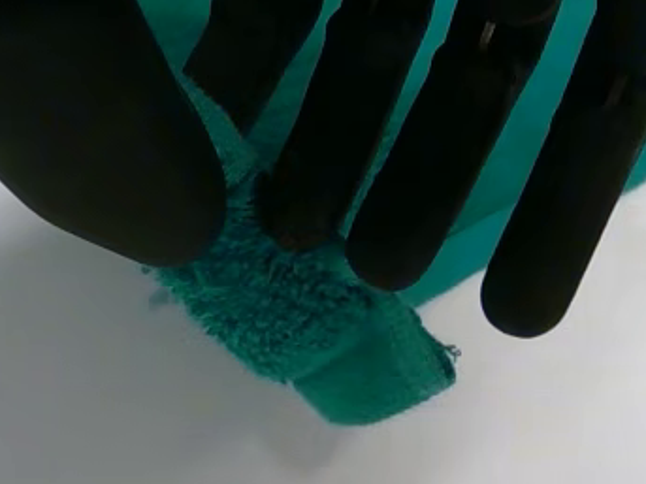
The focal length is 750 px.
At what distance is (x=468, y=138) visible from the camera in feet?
0.424

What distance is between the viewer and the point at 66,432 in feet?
0.594

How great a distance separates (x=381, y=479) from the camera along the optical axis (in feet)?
0.720

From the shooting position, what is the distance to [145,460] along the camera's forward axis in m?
0.188

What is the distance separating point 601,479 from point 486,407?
0.056 meters

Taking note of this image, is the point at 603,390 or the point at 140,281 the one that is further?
the point at 603,390

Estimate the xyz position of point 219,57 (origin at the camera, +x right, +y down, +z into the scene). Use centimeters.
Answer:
(-1.8, -3.2, 13.4)

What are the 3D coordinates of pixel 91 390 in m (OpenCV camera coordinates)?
(-0.060, 0.038, 0.187)

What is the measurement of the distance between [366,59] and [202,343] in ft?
0.339

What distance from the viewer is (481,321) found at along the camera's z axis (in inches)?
10.01

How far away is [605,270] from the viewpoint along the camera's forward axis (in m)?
0.292

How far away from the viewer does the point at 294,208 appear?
0.131m

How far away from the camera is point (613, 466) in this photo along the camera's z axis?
10.48 inches

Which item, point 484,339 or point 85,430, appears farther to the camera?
point 484,339

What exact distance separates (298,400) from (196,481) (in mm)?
38

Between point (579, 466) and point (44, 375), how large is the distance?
18.3cm

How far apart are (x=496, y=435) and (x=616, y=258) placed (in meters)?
0.098

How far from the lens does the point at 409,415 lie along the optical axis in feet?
0.754

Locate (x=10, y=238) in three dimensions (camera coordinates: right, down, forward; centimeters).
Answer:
(-8.0, -0.1, 18.8)
